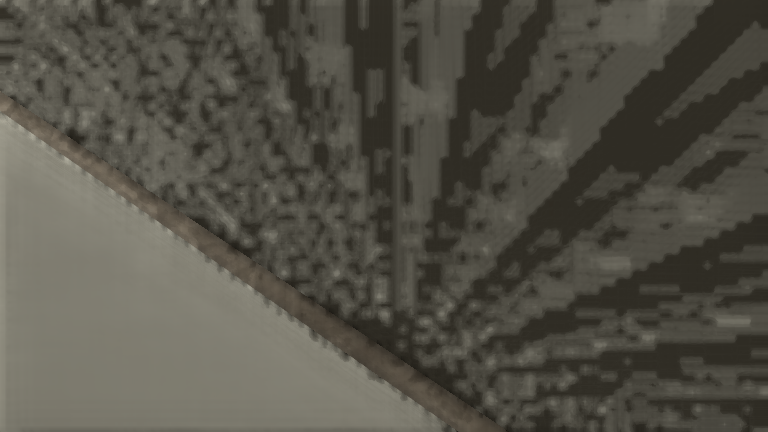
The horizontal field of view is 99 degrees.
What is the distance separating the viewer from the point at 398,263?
0.237m

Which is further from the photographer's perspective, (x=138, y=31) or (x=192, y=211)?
(x=192, y=211)

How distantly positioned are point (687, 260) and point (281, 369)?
112 mm

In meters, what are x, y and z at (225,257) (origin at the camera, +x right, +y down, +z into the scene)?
(-0.609, 0.160, 1.259)

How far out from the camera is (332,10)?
87mm

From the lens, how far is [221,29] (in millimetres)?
123

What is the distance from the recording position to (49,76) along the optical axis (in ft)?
1.434

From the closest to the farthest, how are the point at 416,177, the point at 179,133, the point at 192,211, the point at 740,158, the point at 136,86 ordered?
1. the point at 740,158
2. the point at 416,177
3. the point at 136,86
4. the point at 179,133
5. the point at 192,211

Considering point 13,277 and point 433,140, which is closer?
point 13,277

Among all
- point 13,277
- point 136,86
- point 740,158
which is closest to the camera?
point 13,277

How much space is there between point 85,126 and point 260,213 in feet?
2.057

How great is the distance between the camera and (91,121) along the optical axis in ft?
1.891

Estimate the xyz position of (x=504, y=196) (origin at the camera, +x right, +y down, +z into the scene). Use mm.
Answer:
(40, -7, 109)

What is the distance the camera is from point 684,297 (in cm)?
10.0

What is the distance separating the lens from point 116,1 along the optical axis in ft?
0.502

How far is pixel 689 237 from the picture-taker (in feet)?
0.269

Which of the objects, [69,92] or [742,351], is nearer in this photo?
[742,351]

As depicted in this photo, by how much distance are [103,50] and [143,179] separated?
0.990 metres

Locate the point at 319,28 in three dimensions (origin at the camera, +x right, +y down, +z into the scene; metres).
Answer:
(-0.019, -0.054, 0.095)

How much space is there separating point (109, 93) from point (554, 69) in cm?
40.1

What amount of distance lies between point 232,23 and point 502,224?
122 millimetres

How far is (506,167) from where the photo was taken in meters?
0.098

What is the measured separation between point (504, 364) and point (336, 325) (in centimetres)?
90.5
